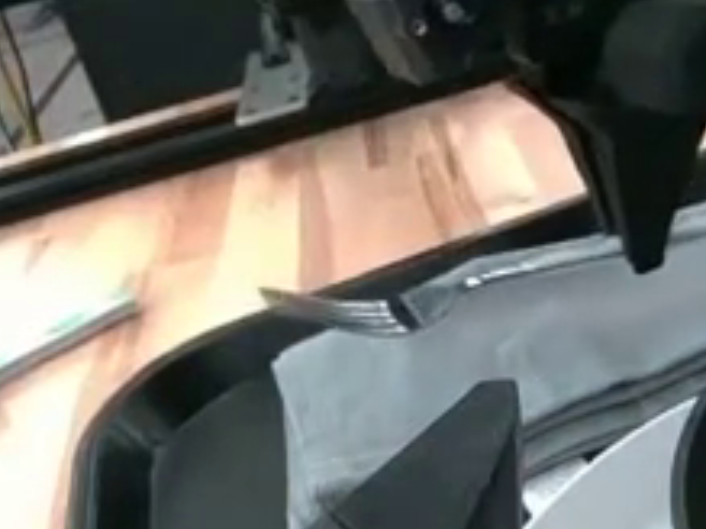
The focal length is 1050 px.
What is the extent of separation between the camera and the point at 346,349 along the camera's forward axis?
0.43 meters

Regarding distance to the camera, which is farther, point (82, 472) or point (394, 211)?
point (394, 211)

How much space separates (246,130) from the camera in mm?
735

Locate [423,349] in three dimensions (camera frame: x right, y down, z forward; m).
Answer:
(0.029, 0.033, 0.414)

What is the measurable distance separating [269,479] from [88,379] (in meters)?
0.16

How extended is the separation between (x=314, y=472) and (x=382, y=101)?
404 millimetres

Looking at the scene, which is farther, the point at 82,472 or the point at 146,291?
the point at 146,291

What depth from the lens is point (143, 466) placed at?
1.375ft

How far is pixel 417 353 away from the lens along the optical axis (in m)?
0.41

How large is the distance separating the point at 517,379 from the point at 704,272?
0.09m

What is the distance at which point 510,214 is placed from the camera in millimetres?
529

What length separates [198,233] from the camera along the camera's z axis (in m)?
0.63

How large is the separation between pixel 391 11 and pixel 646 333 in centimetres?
14.8

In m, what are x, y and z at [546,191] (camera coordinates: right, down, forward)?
(0.102, -0.038, 0.539)

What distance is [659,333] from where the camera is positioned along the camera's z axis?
0.36 metres

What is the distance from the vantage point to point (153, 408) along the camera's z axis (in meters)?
0.44

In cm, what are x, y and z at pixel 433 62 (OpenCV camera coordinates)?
(2.5, -6.1, 31.4)

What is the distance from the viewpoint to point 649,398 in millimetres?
348

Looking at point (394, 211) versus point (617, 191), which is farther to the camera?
point (394, 211)

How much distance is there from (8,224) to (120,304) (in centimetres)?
22.8

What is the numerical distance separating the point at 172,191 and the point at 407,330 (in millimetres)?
328
